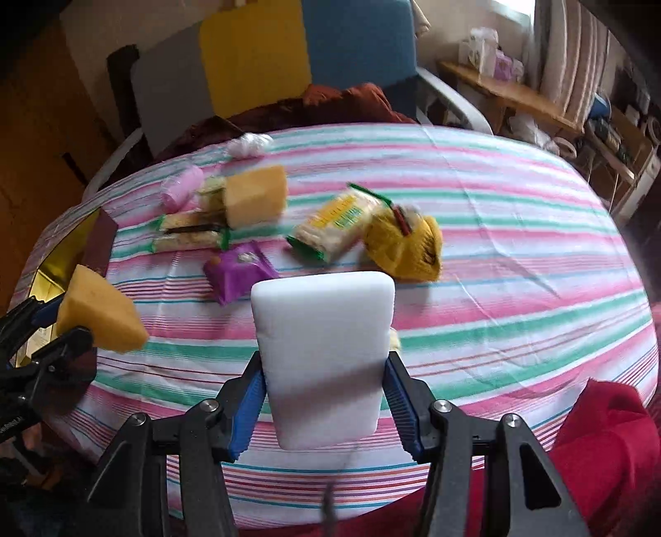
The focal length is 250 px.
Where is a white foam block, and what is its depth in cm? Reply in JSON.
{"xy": [324, 359], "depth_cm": 10.4}
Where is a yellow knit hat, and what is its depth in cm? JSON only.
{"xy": [405, 244], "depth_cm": 20.0}
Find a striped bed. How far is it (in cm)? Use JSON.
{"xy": [516, 256], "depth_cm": 22.6}
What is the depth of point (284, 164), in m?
0.331
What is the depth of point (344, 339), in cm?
10.3
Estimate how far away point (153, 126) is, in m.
0.725
